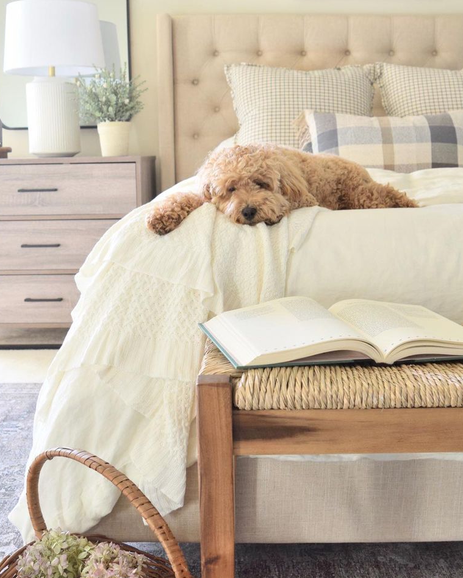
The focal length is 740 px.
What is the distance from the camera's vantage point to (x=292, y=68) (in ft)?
10.8

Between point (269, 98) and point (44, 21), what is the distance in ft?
3.11

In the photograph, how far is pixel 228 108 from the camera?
328 centimetres

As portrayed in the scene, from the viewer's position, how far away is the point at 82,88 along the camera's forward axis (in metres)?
3.26

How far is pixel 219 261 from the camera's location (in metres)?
1.43

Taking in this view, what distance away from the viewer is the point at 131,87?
3257mm

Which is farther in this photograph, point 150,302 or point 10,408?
point 10,408

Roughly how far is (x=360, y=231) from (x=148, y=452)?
1.96 feet

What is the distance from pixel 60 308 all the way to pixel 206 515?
2201 millimetres

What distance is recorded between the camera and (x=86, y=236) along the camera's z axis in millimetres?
2967

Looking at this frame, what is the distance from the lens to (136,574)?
1.11 m

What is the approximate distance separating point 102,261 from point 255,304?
331mm

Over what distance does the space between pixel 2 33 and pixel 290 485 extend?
2.89 meters

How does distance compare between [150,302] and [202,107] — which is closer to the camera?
[150,302]

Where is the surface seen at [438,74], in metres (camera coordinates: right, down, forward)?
(0.84, -0.87, 3.01)

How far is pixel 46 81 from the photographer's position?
3108 millimetres

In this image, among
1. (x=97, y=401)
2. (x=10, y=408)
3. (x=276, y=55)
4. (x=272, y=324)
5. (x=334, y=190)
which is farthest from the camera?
(x=276, y=55)

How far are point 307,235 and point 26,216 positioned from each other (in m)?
1.79

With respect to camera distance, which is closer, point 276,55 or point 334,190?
point 334,190

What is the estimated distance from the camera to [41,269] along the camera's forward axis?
9.79ft

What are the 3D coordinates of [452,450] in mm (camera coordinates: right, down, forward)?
(282, 206, 925)

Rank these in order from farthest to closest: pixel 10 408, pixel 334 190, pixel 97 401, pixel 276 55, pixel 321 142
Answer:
1. pixel 276 55
2. pixel 321 142
3. pixel 10 408
4. pixel 334 190
5. pixel 97 401

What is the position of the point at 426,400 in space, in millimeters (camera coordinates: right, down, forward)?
(245, 141, 915)
